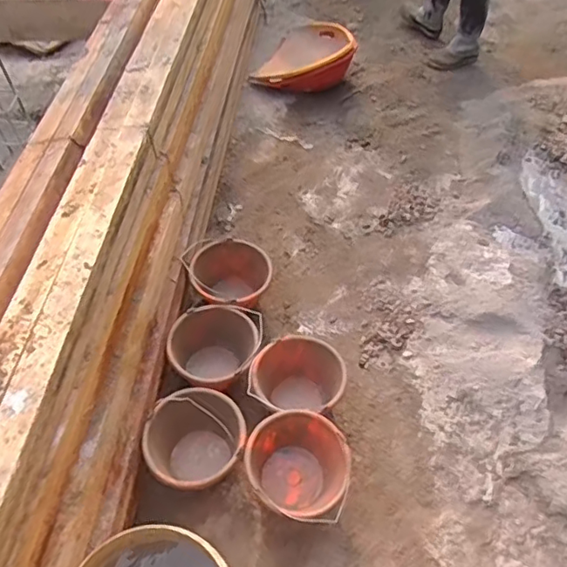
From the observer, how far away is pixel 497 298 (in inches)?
68.01

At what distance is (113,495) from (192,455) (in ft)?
0.925

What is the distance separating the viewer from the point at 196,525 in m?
1.391

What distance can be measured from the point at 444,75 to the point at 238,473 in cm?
214.7

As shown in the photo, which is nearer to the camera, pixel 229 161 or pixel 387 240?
pixel 387 240

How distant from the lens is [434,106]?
100.57 inches

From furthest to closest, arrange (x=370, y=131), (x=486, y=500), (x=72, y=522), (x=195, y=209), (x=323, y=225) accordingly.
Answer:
1. (x=370, y=131)
2. (x=323, y=225)
3. (x=195, y=209)
4. (x=486, y=500)
5. (x=72, y=522)

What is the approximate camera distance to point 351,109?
2590 millimetres

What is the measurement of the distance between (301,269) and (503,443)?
33.47 inches

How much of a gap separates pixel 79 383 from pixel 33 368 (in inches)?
5.20

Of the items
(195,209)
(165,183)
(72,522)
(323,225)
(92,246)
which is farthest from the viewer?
(323,225)

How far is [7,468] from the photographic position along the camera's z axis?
963mm

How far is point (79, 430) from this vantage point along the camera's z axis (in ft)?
3.838

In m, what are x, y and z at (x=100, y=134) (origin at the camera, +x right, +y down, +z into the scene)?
(-0.512, -0.417, 1.560)

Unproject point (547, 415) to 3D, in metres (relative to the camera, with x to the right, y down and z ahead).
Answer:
(0.702, 0.352, 1.482)

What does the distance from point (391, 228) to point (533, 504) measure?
3.423ft

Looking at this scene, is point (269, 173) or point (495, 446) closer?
point (495, 446)

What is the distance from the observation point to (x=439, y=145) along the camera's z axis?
2.368 metres

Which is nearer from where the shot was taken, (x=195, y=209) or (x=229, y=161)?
(x=195, y=209)

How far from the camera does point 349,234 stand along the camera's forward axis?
207.3cm

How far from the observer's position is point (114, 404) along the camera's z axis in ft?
4.269

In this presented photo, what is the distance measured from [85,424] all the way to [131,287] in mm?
382

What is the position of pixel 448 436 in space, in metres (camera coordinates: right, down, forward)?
(0.452, 0.418, 1.522)
